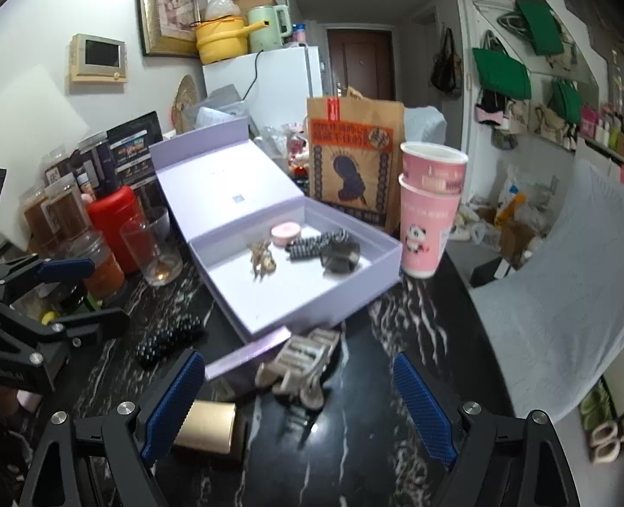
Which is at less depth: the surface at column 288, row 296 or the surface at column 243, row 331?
surface at column 243, row 331
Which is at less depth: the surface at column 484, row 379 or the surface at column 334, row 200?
surface at column 484, row 379
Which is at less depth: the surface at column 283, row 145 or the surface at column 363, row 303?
surface at column 363, row 303
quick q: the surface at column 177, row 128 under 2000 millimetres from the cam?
Yep.
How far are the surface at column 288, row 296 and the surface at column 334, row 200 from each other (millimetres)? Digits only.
200
